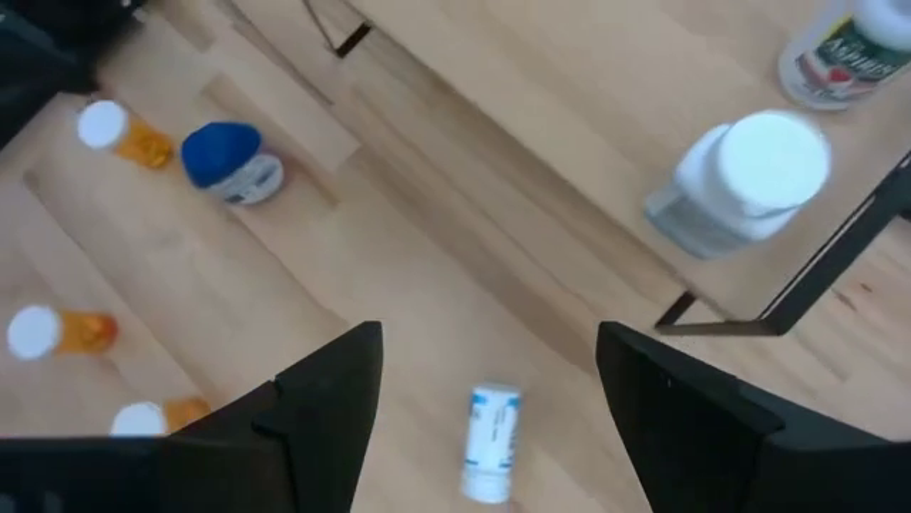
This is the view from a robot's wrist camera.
### How far is the white round cap at x=36, y=327 located from the white bottle at x=750, y=173? Give it in centimetres.
51.8

### how long is the thing, the white bottle at x=750, y=173
Give it in centimetres.
8.3

### How wide is the white bottle at x=750, y=173, for grasping purposes? Give it in centimetres.
4.8

